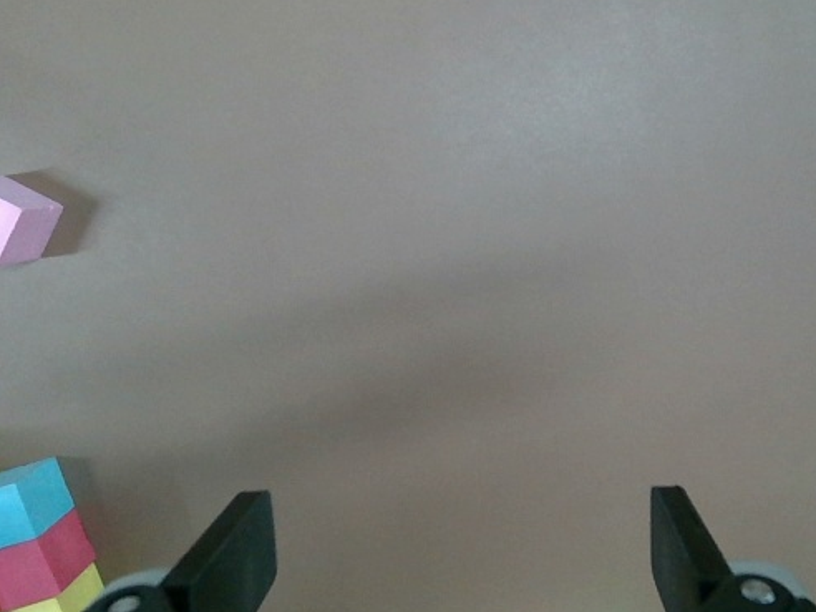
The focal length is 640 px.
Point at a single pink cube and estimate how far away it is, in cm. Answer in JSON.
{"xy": [12, 219], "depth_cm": 56.3}
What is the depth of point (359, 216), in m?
0.631
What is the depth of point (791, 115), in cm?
62.6
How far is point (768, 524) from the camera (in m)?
0.684
